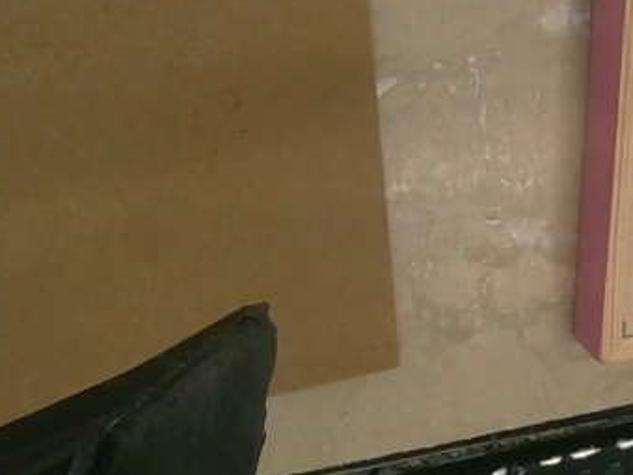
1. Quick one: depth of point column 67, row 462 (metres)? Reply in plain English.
Roughly 0.087 m.
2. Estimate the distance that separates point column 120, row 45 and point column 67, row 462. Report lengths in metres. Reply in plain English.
Close to 0.140 m.
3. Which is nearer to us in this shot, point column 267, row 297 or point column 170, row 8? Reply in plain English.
Point column 170, row 8 is nearer the lens.
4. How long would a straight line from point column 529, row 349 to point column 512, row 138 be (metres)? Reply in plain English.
About 0.074 m.
